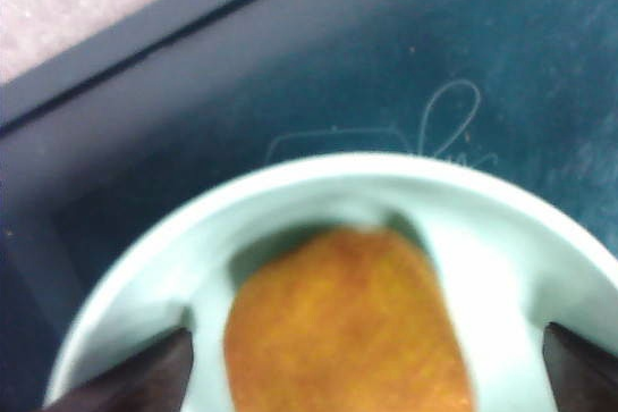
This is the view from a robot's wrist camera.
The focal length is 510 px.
Estimate the distance between the camera and the orange-brown fruit. Round it.
10 centimetres
